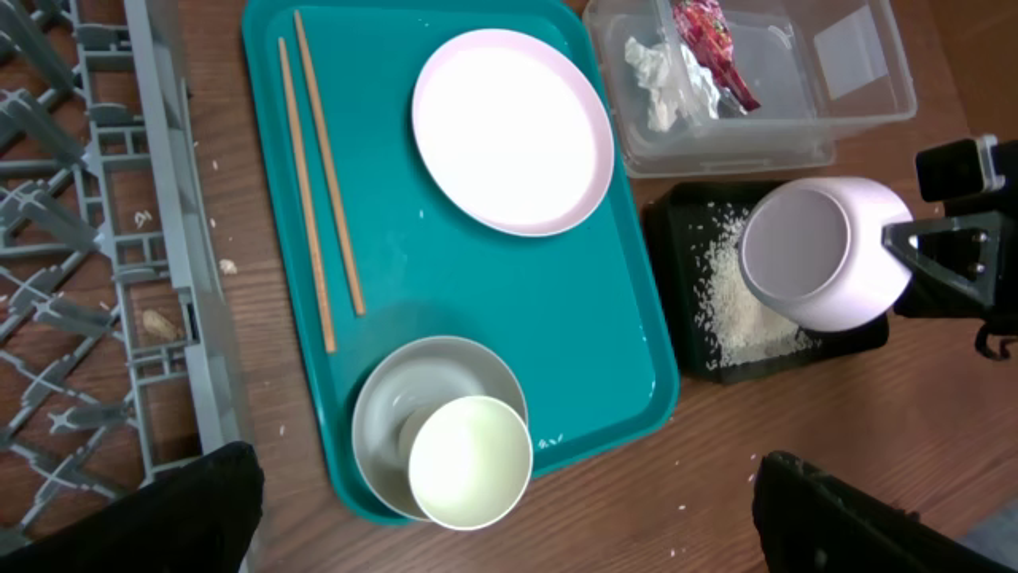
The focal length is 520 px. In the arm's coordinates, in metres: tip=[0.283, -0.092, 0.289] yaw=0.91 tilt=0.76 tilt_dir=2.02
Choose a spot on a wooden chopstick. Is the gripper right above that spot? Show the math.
Wooden chopstick: at (303, 40)
Where the gripper would land: (342, 415)
Offset right in the image ≈ -0.051 m
Offset up in the image ≈ 0.278 m
Image right, in the arm's axes = (cos(yaw), sin(yaw)) = (cos(0.91), sin(0.91)) = (0.614, 0.790)
Image up, in the arm's axes = (-sin(yaw), cos(yaw)) = (-0.790, 0.614)
Move = offset right * image right + offset up * image up = -0.051 * (0.614, 0.790) + 0.278 * (-0.790, 0.614) = (-0.251, 0.130) m
New position = tip + move = (0.283, -0.092) + (-0.251, 0.130) = (0.032, 0.038) m
Distance to move = sqrt((-0.251)^2 + 0.130^2) = 0.283 m
Lined up (within 0.02 m)? 0.283 >= 0.02, so no
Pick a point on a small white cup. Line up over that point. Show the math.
Small white cup: at (465, 436)
Where the gripper would land: (342, 415)
Offset right in the image ≈ 0.062 m
Offset up in the image ≈ -0.010 m
Image right, in the arm's axes = (cos(yaw), sin(yaw)) = (cos(0.91), sin(0.91)) = (0.614, 0.790)
Image up, in the arm's axes = (-sin(yaw), cos(yaw)) = (-0.790, 0.614)
Move = offset right * image right + offset up * image up = 0.062 * (0.614, 0.790) + (-0.010) * (-0.790, 0.614) = (0.046, 0.043) m
New position = tip + move = (0.283, -0.092) + (0.046, 0.043) = (0.329, -0.049) m
Distance to move = sqrt(0.046^2 + 0.043^2) = 0.063 m
Lined up already (within 0.02 m)? 0.063 >= 0.02, so no
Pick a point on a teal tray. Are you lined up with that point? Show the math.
Teal tray: at (549, 300)
Where the gripper would land: (342, 415)
Offset right in the image ≈ 0.162 m
Offset up in the image ≈ 0.096 m
Image right, in the arm's axes = (cos(yaw), sin(yaw)) = (cos(0.91), sin(0.91)) = (0.614, 0.790)
Image up, in the arm's axes = (-sin(yaw), cos(yaw)) = (-0.790, 0.614)
Move = offset right * image right + offset up * image up = 0.162 * (0.614, 0.790) + 0.096 * (-0.790, 0.614) = (0.024, 0.187) m
New position = tip + move = (0.283, -0.092) + (0.024, 0.187) = (0.307, 0.095) m
Distance to move = sqrt(0.024^2 + 0.187^2) = 0.189 m
Lined up (within 0.02 m)? 0.189 >= 0.02, so no
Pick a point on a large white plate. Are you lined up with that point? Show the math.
Large white plate: at (511, 118)
Where the gripper would land: (342, 415)
Offset right in the image ≈ 0.122 m
Offset up in the image ≈ 0.253 m
Image right, in the arm's axes = (cos(yaw), sin(yaw)) = (cos(0.91), sin(0.91)) = (0.614, 0.790)
Image up, in the arm's axes = (-sin(yaw), cos(yaw)) = (-0.790, 0.614)
Move = offset right * image right + offset up * image up = 0.122 * (0.614, 0.790) + 0.253 * (-0.790, 0.614) = (-0.125, 0.252) m
New position = tip + move = (0.283, -0.092) + (-0.125, 0.252) = (0.158, 0.160) m
Distance to move = sqrt((-0.125)^2 + 0.252^2) = 0.281 m
Lined up (within 0.02 m)? 0.281 >= 0.02, so no
